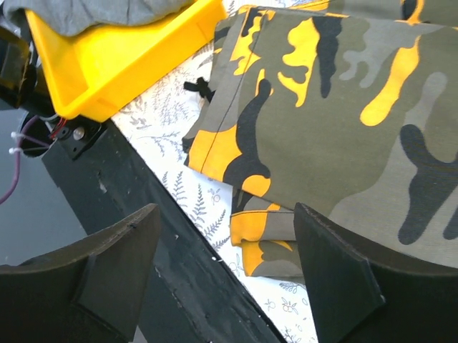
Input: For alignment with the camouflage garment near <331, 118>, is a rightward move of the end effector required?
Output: Yep.
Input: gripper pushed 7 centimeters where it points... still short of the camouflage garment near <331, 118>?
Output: Yep.
